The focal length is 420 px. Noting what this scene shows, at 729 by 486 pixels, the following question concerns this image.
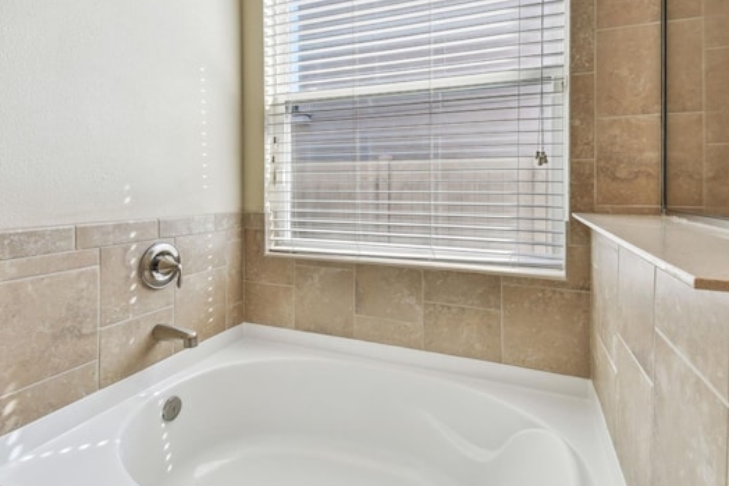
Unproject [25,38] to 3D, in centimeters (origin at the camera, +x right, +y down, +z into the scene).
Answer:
(-86, -52, 101)

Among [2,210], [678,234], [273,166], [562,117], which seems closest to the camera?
[678,234]

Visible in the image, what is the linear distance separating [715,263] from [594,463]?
0.82 metres

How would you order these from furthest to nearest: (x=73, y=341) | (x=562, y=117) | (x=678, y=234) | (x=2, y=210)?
(x=562, y=117) > (x=73, y=341) > (x=2, y=210) > (x=678, y=234)

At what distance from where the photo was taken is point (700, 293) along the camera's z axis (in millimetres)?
543

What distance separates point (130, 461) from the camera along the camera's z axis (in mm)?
1234

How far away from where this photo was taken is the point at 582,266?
1.42 m

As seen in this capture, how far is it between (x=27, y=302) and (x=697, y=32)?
1.85 metres

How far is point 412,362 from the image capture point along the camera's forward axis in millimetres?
1658

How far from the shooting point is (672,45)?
1227 millimetres

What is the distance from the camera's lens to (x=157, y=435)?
4.52 ft

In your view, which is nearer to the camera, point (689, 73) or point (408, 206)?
point (689, 73)

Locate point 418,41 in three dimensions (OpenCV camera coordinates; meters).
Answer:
(0.20, -0.75, 1.54)

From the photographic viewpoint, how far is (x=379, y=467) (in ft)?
5.08

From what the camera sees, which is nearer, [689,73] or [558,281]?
[689,73]

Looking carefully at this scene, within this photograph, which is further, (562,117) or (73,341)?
(562,117)

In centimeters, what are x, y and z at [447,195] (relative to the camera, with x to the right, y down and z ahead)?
(30, -18, 157)

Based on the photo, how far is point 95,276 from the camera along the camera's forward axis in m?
1.21

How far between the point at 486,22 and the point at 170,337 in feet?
5.01

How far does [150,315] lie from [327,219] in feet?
2.45

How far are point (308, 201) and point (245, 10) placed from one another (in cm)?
89

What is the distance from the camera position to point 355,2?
5.31 ft

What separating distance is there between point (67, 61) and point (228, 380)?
46.6 inches
